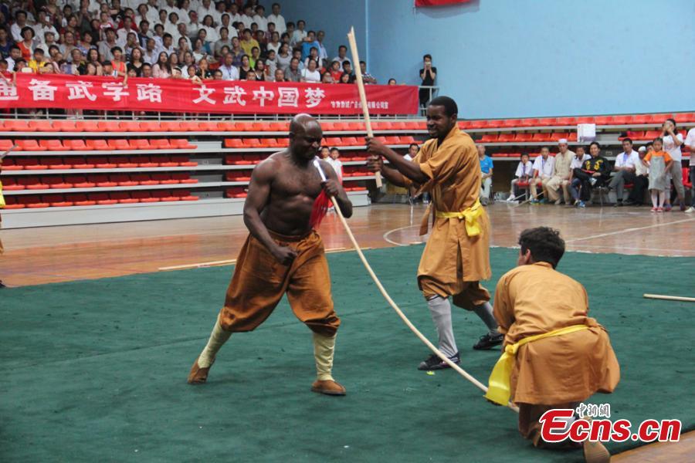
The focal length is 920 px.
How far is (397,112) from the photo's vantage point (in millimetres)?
23797

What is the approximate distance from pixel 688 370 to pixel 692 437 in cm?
129

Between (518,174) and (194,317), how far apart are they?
15864 mm

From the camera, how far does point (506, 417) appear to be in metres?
4.67

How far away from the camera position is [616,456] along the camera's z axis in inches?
160

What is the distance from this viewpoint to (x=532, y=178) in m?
21.9

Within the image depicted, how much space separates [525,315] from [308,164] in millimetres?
1866

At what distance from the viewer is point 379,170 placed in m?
5.63

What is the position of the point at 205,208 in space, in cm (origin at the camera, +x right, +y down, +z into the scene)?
(-311, -50, 2005)

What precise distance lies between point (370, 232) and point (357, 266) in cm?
442

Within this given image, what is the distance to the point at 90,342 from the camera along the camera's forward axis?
6.60m

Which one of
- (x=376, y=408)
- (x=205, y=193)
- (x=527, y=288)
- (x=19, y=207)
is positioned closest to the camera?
(x=527, y=288)

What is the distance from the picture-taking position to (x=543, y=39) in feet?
74.8

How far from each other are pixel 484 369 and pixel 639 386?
98 centimetres

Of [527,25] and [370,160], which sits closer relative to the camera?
[370,160]

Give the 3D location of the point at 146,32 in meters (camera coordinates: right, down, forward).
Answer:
(-4.57, -4.53, 20.88)

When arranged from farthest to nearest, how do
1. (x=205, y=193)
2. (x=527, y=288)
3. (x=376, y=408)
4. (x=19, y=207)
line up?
(x=205, y=193) > (x=19, y=207) > (x=376, y=408) > (x=527, y=288)

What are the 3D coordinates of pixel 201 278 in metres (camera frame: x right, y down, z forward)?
(-1.55, 0.50, 9.75)

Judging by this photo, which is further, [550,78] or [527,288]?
[550,78]

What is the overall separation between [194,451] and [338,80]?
2032 centimetres

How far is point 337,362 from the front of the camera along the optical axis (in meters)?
5.93

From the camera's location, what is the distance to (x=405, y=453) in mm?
4098
